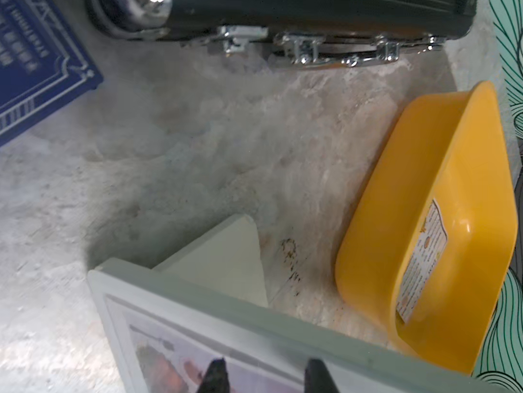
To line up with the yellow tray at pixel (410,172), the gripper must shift right.
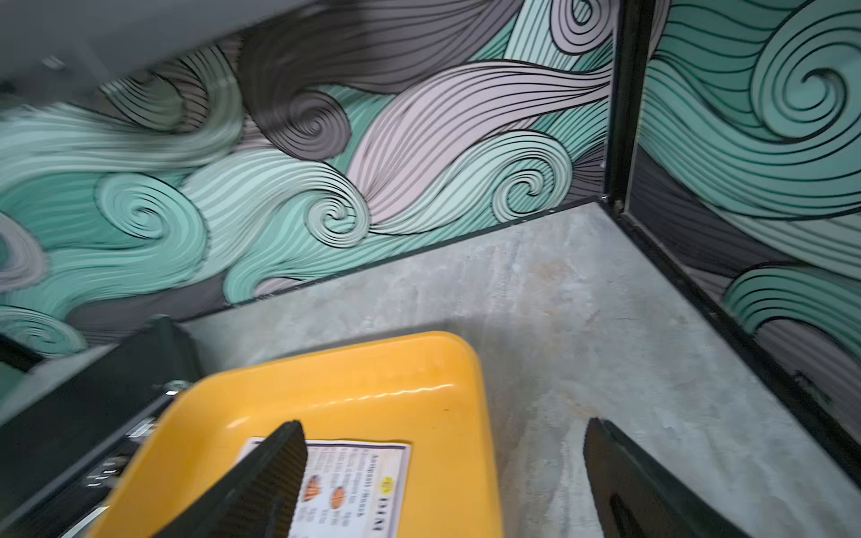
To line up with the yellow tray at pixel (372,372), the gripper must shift left.
